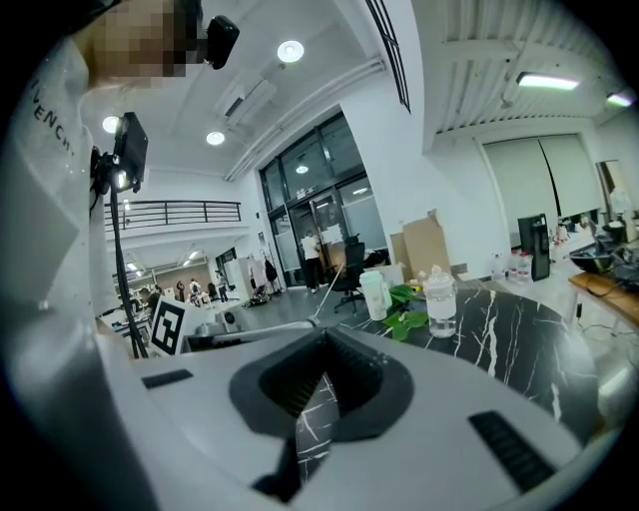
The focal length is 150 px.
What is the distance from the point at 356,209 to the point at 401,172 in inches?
51.78

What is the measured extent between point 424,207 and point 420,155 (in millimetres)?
1053

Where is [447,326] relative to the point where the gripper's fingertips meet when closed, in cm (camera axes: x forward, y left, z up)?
(21.8, -34.8, -15.0)

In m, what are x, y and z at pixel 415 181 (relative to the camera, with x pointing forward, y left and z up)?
(2.528, -1.786, 1.425)

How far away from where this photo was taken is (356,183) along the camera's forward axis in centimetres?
346.6

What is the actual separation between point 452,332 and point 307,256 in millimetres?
3976

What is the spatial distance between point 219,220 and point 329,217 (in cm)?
396.1

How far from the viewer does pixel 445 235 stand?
94.88 inches

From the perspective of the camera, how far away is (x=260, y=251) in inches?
179.62

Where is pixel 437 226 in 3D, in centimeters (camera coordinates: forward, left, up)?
(245.0, -214.6, 52.8)

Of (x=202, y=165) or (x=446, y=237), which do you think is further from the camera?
(x=202, y=165)

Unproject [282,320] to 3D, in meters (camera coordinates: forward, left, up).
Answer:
(2.511, 0.758, -1.198)

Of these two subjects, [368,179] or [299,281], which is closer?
[368,179]

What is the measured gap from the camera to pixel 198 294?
472.0 cm

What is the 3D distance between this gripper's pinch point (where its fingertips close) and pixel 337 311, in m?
2.486

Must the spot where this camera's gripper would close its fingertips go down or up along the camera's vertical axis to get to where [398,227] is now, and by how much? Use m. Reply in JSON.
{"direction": "up", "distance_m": 0.598}

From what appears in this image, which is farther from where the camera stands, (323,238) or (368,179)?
(323,238)

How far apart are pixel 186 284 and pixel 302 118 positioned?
23.546ft

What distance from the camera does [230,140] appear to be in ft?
12.494

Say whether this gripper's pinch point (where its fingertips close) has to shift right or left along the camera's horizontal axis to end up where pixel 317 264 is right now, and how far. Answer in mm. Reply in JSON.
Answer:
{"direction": "left", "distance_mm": 198}

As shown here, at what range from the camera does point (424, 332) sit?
1.274 feet

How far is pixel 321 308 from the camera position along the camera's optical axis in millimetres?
2719

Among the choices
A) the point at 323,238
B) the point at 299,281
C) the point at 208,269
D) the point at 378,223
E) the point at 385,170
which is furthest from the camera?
the point at 208,269

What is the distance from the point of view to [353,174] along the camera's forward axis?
131.25 inches

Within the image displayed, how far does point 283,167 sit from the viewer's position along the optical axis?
4.607m

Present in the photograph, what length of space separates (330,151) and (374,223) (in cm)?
234.3

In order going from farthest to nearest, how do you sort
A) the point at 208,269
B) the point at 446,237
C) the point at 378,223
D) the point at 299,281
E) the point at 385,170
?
the point at 208,269 → the point at 299,281 → the point at 378,223 → the point at 385,170 → the point at 446,237
